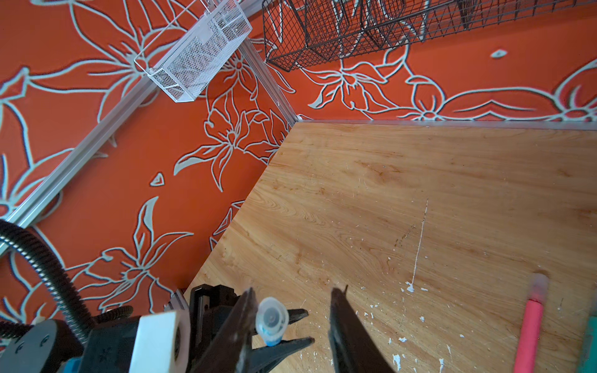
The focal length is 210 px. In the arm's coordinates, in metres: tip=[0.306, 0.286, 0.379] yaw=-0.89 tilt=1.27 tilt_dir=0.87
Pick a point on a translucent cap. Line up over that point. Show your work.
Translucent cap: pixel (272, 312)
Spot straight below the gripper: (415, 360)
Gap right in the picture ≈ -0.014 m
Gap up in the picture ≈ -0.001 m
Picture right, in the arm's axes = (cos(yaw), sin(yaw)) = (cos(-0.89), sin(-0.89)) = (0.629, -0.777)
Picture up, in the arm's axes = (-sin(yaw), cos(yaw)) = (0.777, 0.629)
Move = gap right · picture right + gap up · picture up = -0.014 · (0.629, -0.777) + (-0.001) · (0.777, 0.629) = (-0.010, 0.010) m
Goal = tip + move = (0.306, 0.286) + (-0.010, 0.010) = (0.296, 0.296) m
Distance to move = √((-0.010)² + 0.010²) = 0.014 m
Lined up before the move (within 0.02 m)? 0.014 < 0.02, so yes
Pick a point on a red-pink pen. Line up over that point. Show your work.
Red-pink pen: pixel (538, 294)
Spot straight below the gripper: (415, 360)
Gap right in the picture ≈ 0.180 m
Gap up in the picture ≈ 0.057 m
Picture right, in the arm's axes = (cos(yaw), sin(yaw)) = (cos(-0.89), sin(-0.89)) = (0.629, -0.777)
Picture up, in the arm's axes = (-sin(yaw), cos(yaw)) = (0.777, 0.629)
Move = gap right · picture right + gap up · picture up = 0.180 · (0.629, -0.777) + 0.057 · (0.777, 0.629) = (0.158, -0.104) m
Goal = tip + move = (0.306, 0.286) + (0.158, -0.104) = (0.464, 0.182) m
Distance to move = √(0.158² + (-0.104)²) = 0.189 m
Lined up before the move (within 0.02 m)? 0.189 ≥ 0.02, so no
